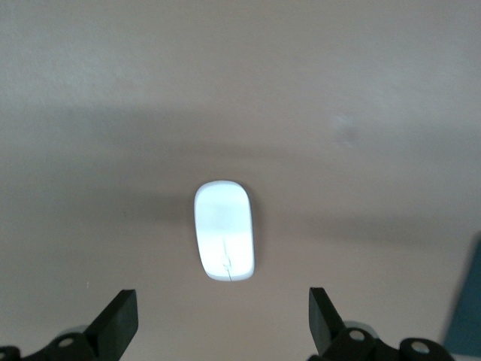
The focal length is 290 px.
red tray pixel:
No red tray in this image.
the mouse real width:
6.2cm.
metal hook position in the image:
Not in frame.
